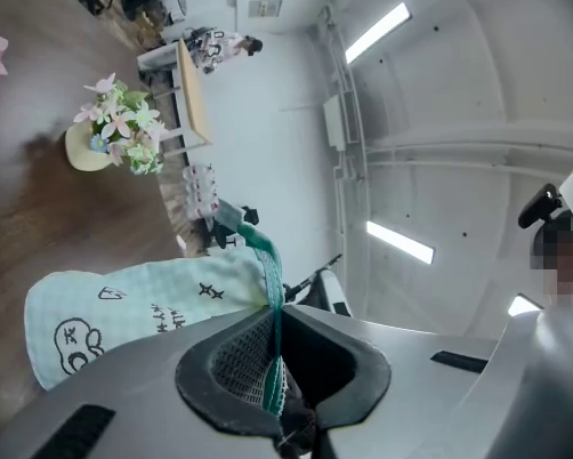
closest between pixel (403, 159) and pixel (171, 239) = pixel (171, 239)
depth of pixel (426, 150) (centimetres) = 201
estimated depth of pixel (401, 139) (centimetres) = 229
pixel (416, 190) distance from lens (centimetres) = 247
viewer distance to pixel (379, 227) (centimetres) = 249
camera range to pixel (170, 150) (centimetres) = 224
